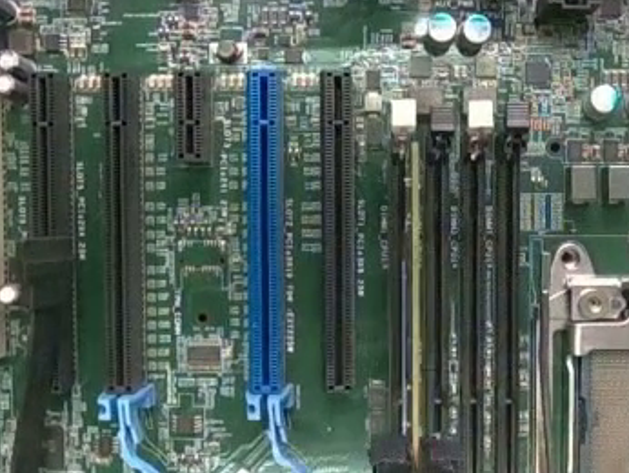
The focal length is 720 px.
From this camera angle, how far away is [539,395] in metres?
0.20

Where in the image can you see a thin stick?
[417,295]

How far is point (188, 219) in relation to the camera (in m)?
0.21

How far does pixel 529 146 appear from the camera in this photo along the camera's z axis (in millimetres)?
204

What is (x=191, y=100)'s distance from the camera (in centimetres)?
20.4

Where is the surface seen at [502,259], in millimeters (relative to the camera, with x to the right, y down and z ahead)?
(54, 7, 203)

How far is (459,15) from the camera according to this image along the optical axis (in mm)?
205

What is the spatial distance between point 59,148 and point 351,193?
8.5 centimetres

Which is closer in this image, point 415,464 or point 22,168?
point 415,464

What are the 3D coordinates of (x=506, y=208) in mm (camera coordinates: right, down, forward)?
(55, -8, 202)

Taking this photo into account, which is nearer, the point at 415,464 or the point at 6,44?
the point at 415,464

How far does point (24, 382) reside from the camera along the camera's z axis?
0.20 metres

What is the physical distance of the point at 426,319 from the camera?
205 mm

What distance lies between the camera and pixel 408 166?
202mm

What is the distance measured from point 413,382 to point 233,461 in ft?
0.20

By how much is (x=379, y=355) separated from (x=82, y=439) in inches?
3.57

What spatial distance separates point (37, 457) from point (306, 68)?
0.14 meters
